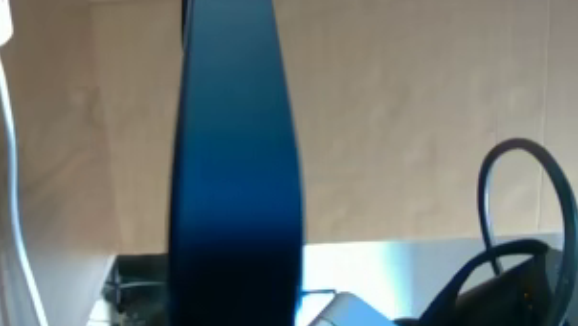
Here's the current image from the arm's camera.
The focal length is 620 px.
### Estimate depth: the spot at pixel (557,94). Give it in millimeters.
970 mm

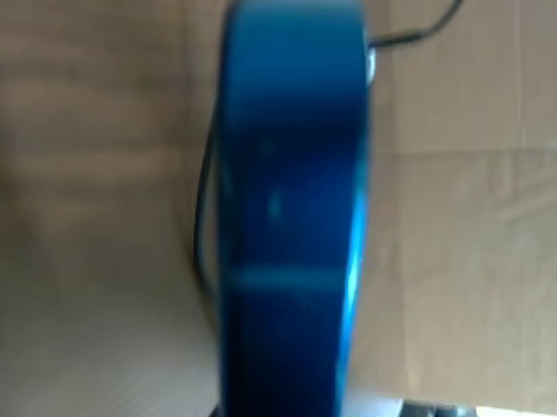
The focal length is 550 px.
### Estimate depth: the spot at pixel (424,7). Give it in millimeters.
772 mm

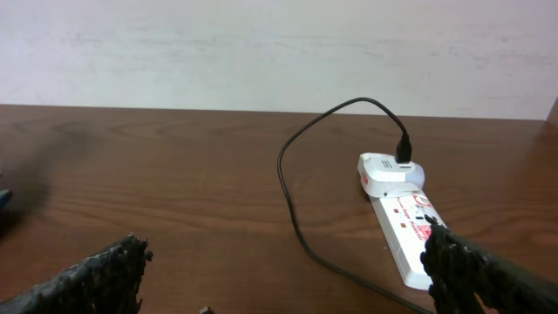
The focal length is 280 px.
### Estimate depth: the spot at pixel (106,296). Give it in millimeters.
74 mm

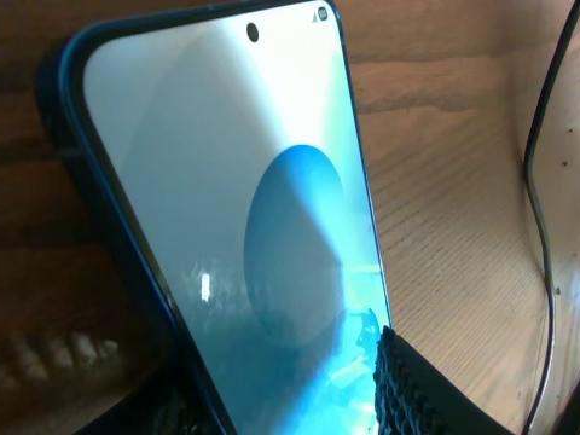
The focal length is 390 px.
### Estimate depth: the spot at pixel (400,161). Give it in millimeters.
138 mm

